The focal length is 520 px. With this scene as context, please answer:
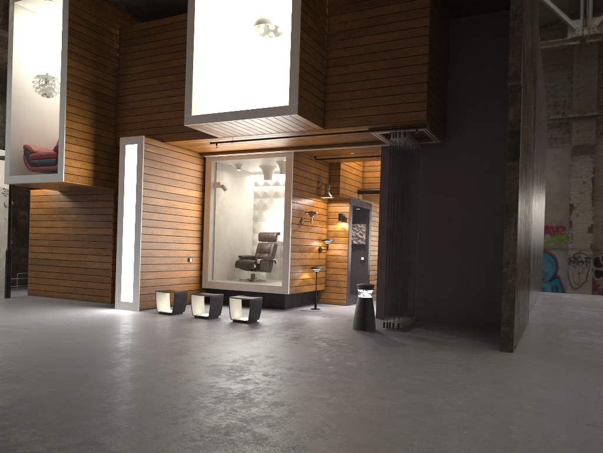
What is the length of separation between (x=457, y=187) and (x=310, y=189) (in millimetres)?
3083

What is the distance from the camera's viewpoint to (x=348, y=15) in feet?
26.2

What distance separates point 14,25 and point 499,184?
919 centimetres

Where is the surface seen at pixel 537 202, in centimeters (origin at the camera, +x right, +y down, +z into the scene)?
(566, -120, 1249)

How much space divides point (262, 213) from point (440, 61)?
537 cm

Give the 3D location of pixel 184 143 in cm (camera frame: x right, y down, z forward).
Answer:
(-216, -202, 961)

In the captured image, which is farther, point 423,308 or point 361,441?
point 423,308

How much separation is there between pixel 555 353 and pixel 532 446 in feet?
11.9

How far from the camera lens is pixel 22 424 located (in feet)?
10.9

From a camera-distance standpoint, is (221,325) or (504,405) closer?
(504,405)

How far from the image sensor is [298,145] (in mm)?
9545

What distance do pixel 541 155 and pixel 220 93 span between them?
8.93 m

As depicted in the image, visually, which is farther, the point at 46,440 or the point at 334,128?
the point at 334,128

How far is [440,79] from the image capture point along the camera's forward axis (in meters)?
8.22

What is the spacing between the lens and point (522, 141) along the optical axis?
6.63 m

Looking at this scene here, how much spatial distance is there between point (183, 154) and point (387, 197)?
159 inches

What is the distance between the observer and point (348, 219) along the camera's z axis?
11.2 meters

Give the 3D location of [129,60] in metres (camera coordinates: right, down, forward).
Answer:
(-3.30, -3.68, 10.02)

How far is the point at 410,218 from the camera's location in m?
8.24

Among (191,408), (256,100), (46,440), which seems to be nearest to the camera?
(46,440)

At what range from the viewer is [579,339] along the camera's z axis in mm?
7574

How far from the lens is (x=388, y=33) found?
303 inches

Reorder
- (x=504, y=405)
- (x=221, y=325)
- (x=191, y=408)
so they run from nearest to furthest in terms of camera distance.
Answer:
(x=191, y=408) → (x=504, y=405) → (x=221, y=325)
